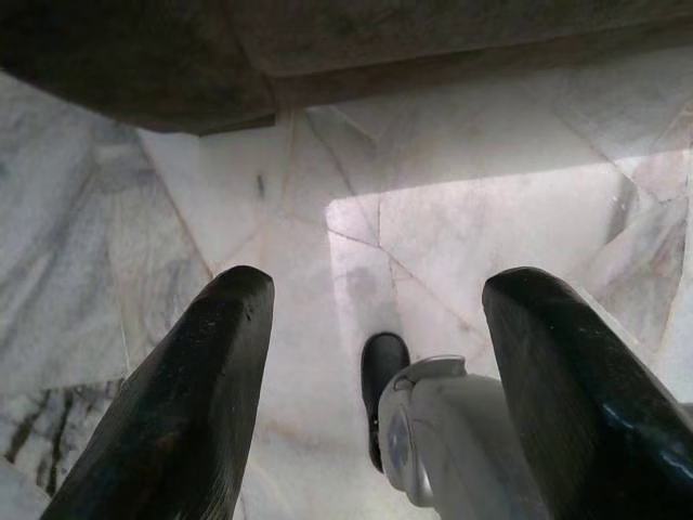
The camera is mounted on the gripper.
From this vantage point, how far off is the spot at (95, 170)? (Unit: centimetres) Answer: 67.6
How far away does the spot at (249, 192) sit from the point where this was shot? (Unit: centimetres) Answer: 66.2
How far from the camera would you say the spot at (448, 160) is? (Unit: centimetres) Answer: 65.6
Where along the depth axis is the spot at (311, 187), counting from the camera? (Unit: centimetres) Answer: 66.0
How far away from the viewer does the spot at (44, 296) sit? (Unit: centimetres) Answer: 66.4
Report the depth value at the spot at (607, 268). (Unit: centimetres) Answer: 64.4
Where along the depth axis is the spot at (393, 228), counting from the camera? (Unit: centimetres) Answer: 65.2
